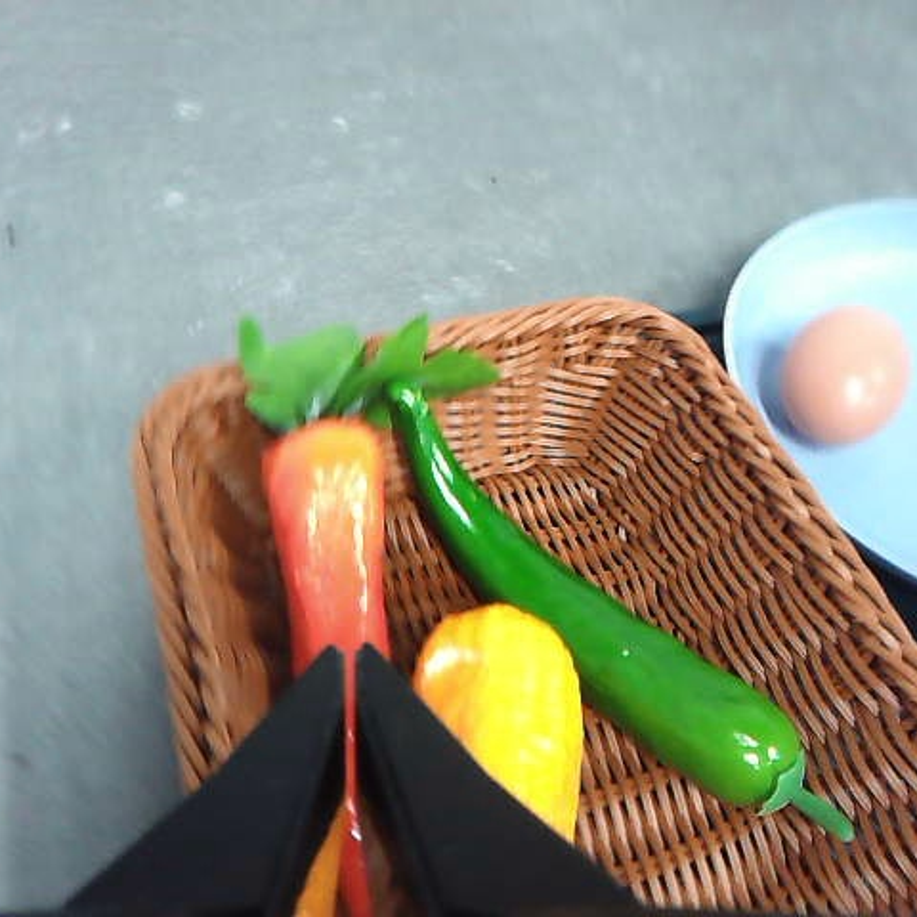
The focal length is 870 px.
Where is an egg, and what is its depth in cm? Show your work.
Position in the image: (847, 362)
Edge pixels: (845, 306), (845, 442)
Size in the image = 442 - 306 = 136 px
Real size: about 5.3 cm
Distance = focal length * real size / size in the image = 870 * 5.3 / 136 = 33.9 cm
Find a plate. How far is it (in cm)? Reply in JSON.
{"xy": [874, 253], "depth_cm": 40.3}
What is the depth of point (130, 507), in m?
0.330
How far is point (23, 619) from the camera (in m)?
0.302
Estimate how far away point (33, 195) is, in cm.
43.2
